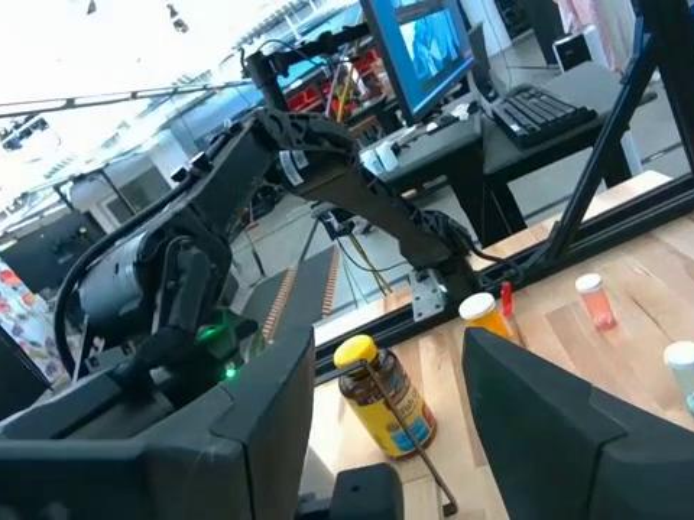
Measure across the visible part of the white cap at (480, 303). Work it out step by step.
Real span ≈ 4.6 cm
Endpoints: (459, 314), (493, 297)
Apparent span = √((493 - 459)² + (314 - 297)²) = 38 px
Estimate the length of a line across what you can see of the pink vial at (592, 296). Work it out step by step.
Real span ≈ 6.6 cm
Endpoints: (585, 274), (604, 329)
Apparent span = √((604 - 585)² + (329 - 274)²) = 58 px
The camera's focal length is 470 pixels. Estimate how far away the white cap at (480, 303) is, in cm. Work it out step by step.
Depth = focal length × real span / apparent span = 470 × 4.6 / 38 = 56.9 cm
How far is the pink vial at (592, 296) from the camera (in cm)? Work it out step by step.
Depth = focal length × real span / apparent span = 470 × 6.6 / 58 = 53.5 cm
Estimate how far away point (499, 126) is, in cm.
119.7
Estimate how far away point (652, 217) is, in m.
0.63
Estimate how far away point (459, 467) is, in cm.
46.9
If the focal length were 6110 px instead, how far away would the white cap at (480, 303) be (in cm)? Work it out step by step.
Depth = focal length × real span / apparent span = 6110 × 4.6 / 38 = 739.6 cm
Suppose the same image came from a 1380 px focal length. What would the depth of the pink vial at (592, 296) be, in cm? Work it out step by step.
Depth = focal length × real span / apparent span = 1380 × 6.6 / 58 = 157.0 cm
